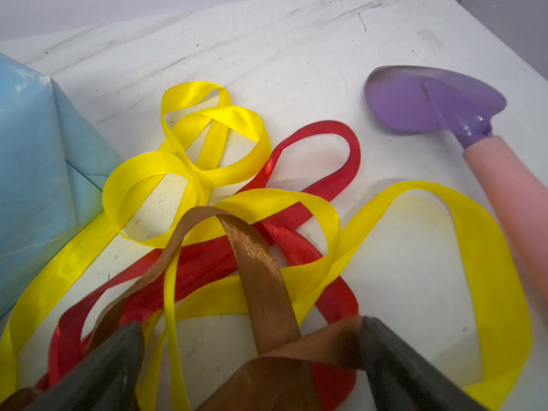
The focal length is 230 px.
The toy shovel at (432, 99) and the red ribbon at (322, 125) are 7.1 centimetres apart.
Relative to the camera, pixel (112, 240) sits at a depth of 13.7 centimetres.
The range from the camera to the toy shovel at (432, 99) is 15.9 centimetres.
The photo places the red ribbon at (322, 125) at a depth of 15.7 centimetres.
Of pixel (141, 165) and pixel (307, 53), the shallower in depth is pixel (141, 165).
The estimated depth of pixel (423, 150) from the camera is 17.2 centimetres.
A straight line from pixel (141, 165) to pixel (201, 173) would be 4.7 centimetres long.
